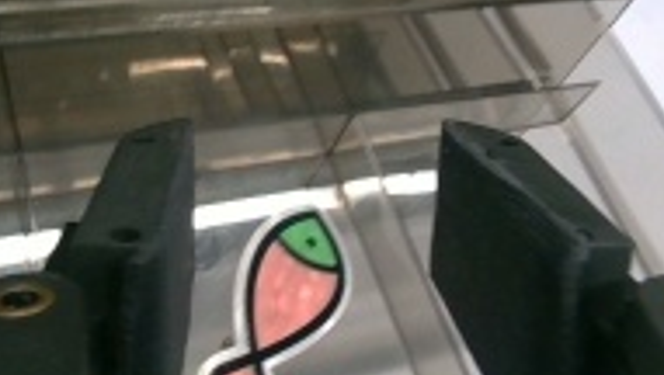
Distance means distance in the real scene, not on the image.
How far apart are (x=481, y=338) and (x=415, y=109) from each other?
0.092 m

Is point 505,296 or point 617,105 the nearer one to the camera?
point 505,296

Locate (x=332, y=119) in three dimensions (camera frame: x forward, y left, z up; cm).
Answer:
(16.9, 0.0, 1.5)

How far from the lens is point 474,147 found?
0.099m

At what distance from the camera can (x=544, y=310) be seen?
82 millimetres

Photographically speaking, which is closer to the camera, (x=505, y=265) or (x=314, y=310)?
(x=505, y=265)

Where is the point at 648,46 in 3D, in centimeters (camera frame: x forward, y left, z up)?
(36.3, -14.6, 6.6)

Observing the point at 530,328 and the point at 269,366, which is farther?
the point at 269,366

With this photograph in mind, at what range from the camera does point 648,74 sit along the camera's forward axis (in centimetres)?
35.2

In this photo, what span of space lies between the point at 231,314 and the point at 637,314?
88 mm

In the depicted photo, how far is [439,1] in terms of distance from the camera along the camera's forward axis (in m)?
0.172

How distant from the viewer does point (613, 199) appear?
0.201 m

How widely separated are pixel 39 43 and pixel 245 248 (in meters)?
0.057

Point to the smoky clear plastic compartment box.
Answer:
(50, 57)

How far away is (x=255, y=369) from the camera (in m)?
0.142

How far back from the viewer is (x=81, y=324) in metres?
0.067

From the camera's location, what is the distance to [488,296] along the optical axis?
9.4 centimetres
